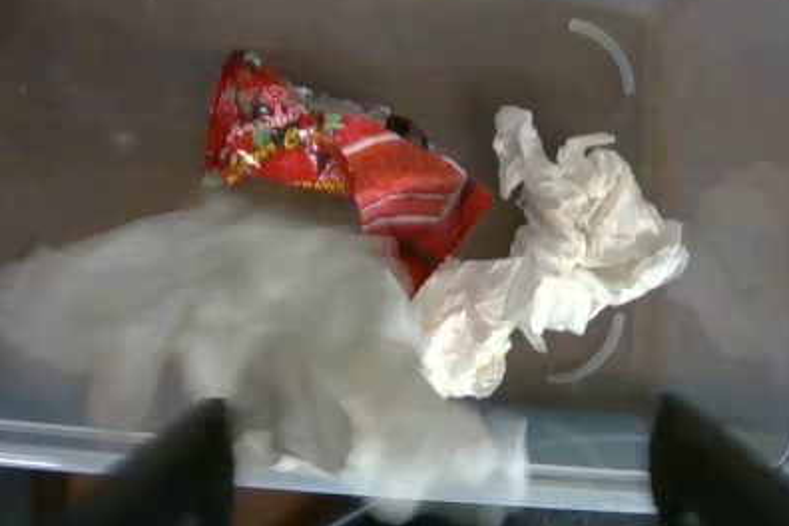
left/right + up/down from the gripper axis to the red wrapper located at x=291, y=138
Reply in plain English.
Move 4.6 cm to the left and 0.3 cm up to align with the red wrapper.

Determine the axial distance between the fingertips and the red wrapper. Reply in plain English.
Estimated 11.3 cm.

